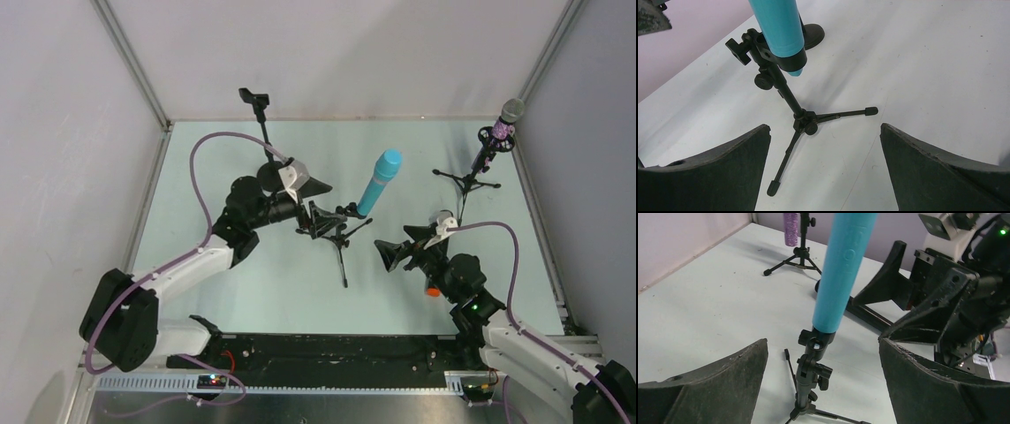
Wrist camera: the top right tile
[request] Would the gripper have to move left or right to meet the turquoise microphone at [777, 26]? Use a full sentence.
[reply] Compared with the jaws, the turquoise microphone at [777, 26] is off to the left.
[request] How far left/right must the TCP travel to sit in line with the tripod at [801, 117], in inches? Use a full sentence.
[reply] The side-to-side move that centers the gripper on the tripod at [801, 117] is 1.5 inches left.
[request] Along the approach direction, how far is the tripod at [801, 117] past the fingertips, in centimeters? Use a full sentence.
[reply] The tripod at [801, 117] lies ahead of the gripper tips, along the gripper axis, by 9.6 centimeters.
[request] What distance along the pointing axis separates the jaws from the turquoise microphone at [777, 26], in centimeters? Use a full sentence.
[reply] Depth-wise, along the approach, the turquoise microphone at [777, 26] lies in front of the fingers by 5.4 centimeters.
